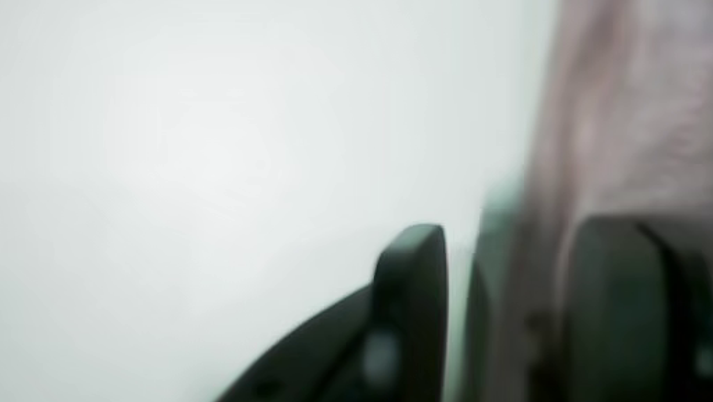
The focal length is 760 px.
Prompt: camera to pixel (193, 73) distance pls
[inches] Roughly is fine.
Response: 6 in.

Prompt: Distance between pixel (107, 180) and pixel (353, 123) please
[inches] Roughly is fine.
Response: 2 in.

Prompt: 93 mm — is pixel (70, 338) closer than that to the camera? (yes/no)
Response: No.

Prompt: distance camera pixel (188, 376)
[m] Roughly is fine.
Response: 0.16 m.

